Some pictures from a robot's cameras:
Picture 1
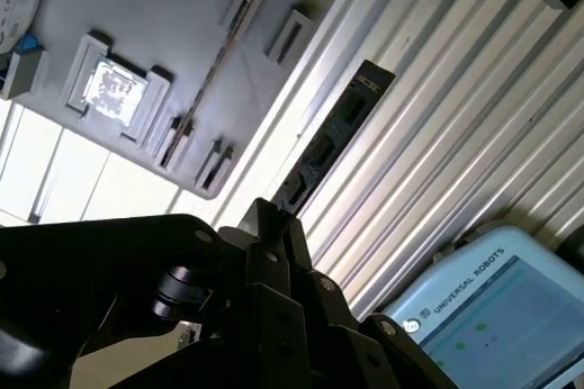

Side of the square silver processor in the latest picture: left.
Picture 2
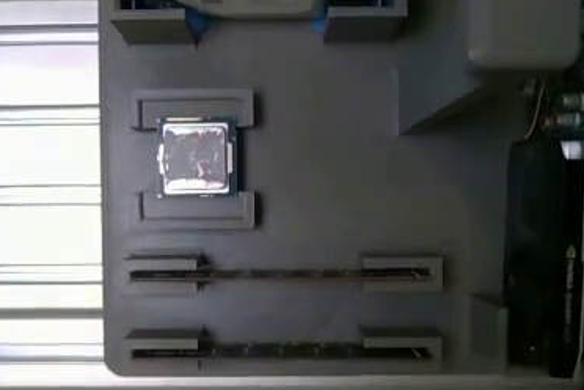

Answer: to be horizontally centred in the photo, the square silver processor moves right.
